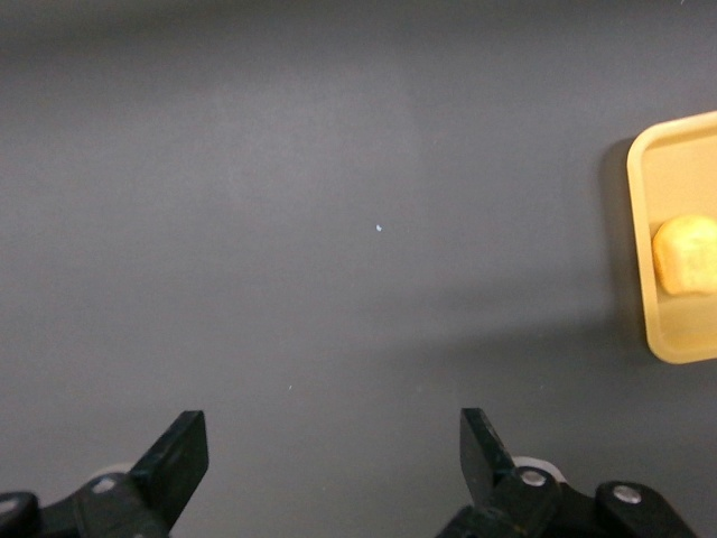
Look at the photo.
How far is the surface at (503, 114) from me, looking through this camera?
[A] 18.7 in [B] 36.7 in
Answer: [A] 18.7 in
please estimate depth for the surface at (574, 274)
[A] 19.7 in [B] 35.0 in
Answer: [A] 19.7 in
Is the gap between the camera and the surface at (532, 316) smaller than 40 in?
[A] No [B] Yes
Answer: [B] Yes
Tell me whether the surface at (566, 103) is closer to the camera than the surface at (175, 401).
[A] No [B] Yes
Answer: [B] Yes
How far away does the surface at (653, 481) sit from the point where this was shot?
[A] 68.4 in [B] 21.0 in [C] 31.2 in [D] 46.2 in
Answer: [B] 21.0 in
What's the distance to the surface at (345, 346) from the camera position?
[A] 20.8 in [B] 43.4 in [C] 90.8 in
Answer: [A] 20.8 in
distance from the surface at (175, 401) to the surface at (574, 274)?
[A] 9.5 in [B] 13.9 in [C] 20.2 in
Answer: [C] 20.2 in
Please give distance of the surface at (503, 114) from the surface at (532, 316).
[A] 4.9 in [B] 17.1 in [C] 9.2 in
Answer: [C] 9.2 in
